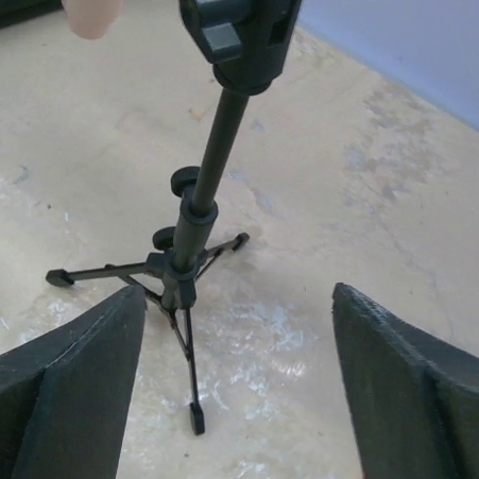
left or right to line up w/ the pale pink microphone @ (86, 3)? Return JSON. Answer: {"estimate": "left"}
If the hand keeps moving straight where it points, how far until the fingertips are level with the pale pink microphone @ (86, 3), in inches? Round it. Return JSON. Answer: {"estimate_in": 7}
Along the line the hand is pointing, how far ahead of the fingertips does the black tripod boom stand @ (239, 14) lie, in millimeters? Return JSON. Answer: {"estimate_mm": 43}
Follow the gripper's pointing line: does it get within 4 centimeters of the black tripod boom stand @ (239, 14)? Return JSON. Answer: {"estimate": false}
